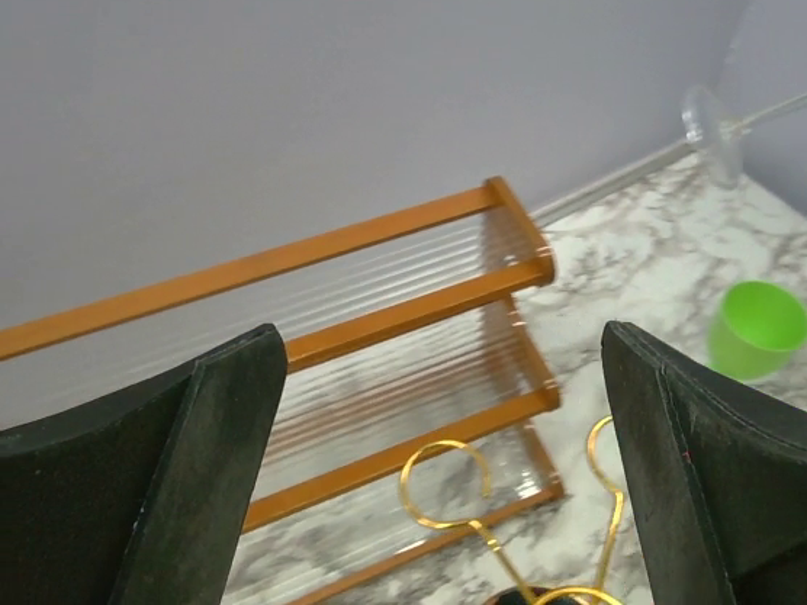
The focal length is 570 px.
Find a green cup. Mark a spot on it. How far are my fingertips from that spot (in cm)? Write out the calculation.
Where the fingertips would meet: at (442, 335), depth ≈ 14.9 cm
Green cup: at (762, 322), depth ≈ 59.5 cm
Ahead = object depth - fingertip depth = 59.5 - 14.9 = 44.6 cm
Right of the fingertips ≈ 31.6 cm
Down from the fingertips ≈ 4.3 cm
Total distance = √(ahead² + right² + down²) = √(44.6² + 31.6² + 4.3²) = 54.8 cm
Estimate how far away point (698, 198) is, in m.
0.881
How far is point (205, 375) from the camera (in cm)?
10.4
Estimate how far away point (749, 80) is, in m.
0.887
